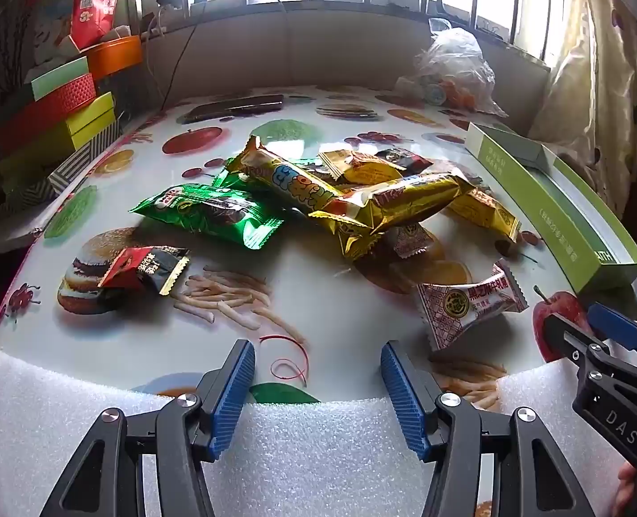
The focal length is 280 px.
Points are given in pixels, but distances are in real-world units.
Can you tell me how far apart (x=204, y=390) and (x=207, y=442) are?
0.022 meters

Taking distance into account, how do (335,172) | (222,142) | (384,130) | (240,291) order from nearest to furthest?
(240,291)
(335,172)
(222,142)
(384,130)

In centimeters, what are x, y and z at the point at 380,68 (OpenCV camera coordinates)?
(14.6, -45.2, 52.3)

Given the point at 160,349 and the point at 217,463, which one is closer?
the point at 217,463

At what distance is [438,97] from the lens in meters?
0.465

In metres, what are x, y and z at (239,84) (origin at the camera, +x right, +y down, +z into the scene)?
(-0.181, -0.409, 0.527)

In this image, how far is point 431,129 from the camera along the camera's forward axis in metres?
0.347

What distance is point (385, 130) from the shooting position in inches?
12.63

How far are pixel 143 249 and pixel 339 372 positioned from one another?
0.141 m

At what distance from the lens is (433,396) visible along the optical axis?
75 mm

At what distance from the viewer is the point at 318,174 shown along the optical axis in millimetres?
196

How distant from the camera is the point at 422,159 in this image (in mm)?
250

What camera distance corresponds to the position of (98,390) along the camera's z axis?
0.100 m

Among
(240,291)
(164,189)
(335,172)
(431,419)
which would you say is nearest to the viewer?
(431,419)

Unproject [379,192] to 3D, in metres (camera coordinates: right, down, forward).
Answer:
(0.030, -0.033, 0.133)

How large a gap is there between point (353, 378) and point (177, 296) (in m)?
0.108

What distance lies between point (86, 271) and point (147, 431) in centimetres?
16.7

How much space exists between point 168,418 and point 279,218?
13.7 centimetres

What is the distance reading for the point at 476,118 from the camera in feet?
1.446

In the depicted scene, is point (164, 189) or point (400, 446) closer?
point (400, 446)

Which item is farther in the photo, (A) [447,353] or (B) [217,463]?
(A) [447,353]

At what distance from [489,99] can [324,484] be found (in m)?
0.632

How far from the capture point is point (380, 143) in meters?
0.289
